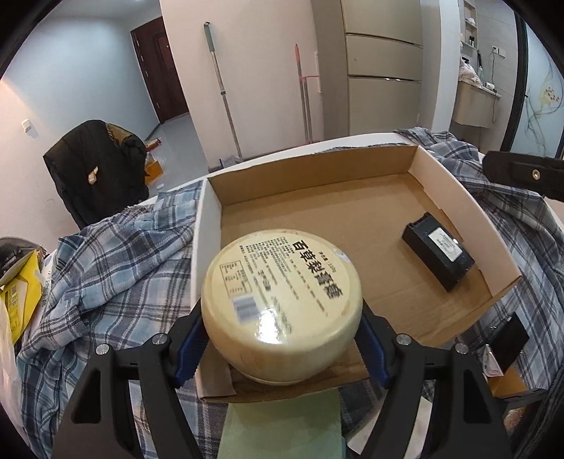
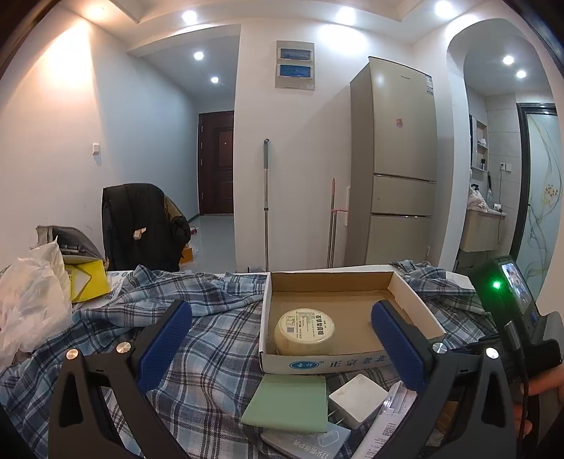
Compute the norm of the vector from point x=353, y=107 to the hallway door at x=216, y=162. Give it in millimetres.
3285 millimetres
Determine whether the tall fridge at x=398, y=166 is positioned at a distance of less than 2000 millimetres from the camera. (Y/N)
Y
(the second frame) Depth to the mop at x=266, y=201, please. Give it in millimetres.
1706 millimetres
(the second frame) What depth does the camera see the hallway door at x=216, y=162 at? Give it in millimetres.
4070 millimetres
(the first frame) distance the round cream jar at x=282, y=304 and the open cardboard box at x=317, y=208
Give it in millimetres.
145 millimetres
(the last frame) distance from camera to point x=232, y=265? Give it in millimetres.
2194 millimetres
